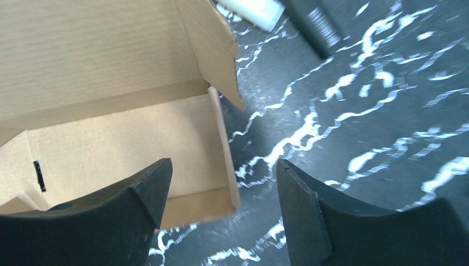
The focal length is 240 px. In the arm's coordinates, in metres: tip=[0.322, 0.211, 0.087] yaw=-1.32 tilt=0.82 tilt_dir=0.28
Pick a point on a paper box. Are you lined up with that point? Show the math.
Paper box: pixel (113, 64)
Going straight down, the gripper lands at: (227, 150)
Offset right in the image ≈ -0.062 m
Offset up in the image ≈ 0.059 m
Image right, in the arm's axes = (cos(yaw), sin(yaw)) = (cos(-1.32), sin(-1.32)) = (0.248, -0.969)
Image up, in the arm's axes = (-sin(yaw), cos(yaw)) = (0.969, 0.248)
Move = offset right * image right + offset up * image up = -0.062 * (0.248, -0.969) + 0.059 * (0.969, 0.248) = (0.042, 0.075) m
Target = tip + move = (0.322, 0.211) + (0.042, 0.075) = (0.364, 0.286) m
Length of the move = sqrt(0.042^2 + 0.075^2) = 0.086 m
Lined up (within 0.02 m)? 0.086 >= 0.02, so no
